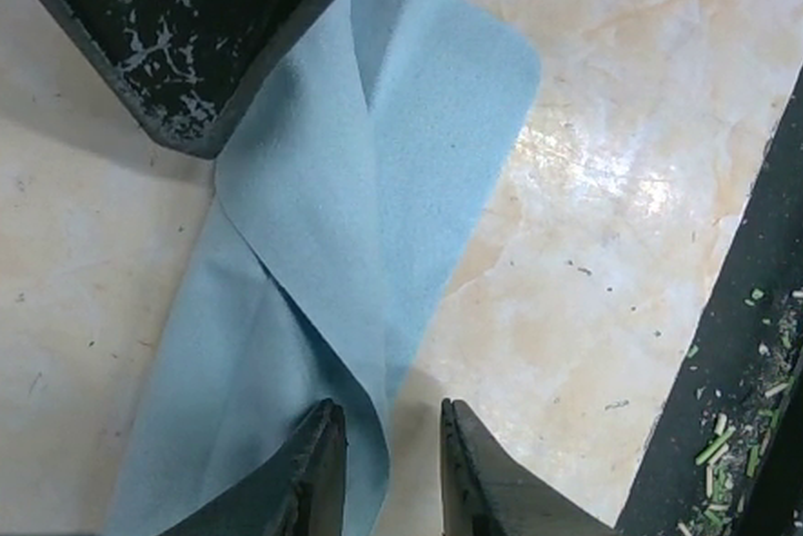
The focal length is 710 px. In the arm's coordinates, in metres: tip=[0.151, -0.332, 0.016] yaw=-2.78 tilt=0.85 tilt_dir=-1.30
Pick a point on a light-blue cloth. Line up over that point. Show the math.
Light-blue cloth: at (356, 171)
Spot straight below the gripper: (392, 417)
Gap right in the picture ~ -0.007 m
Gap up in the picture ~ 0.052 m
Picture right, in the arm's axes = (cos(yaw), sin(yaw)) = (cos(-2.78), sin(-2.78)) = (-0.935, -0.354)
Picture up, in the arm's axes = (-sin(yaw), cos(yaw)) = (0.354, -0.935)
Move = gap right * picture right + gap up * picture up = -0.007 * (-0.935, -0.354) + 0.052 * (0.354, -0.935) = (0.025, -0.046) m
New position = tip + move = (0.151, -0.332) + (0.025, -0.046) = (0.176, -0.378) m
Distance to move = sqrt(0.025**2 + (-0.046)**2) = 0.052 m
Lined up already (within 0.02 m)? 0.052 >= 0.02, so no
